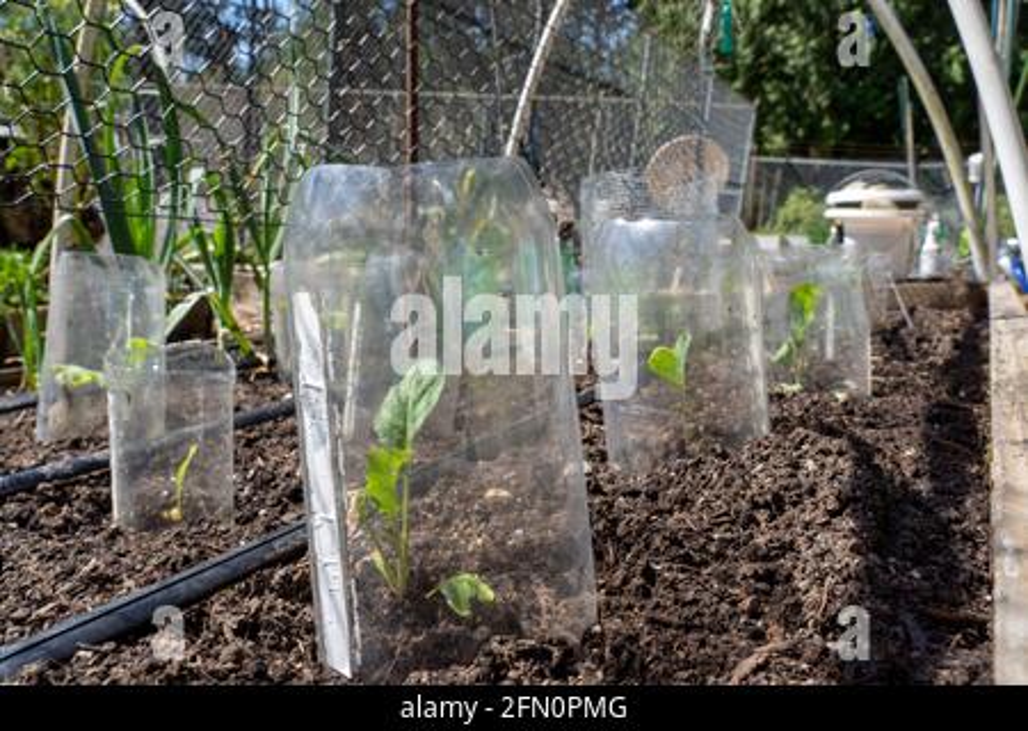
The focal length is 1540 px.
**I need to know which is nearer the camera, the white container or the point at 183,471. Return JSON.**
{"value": "point at 183,471"}

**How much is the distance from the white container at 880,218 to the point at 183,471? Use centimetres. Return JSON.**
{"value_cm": 325}

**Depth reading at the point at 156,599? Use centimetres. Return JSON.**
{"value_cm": 150}

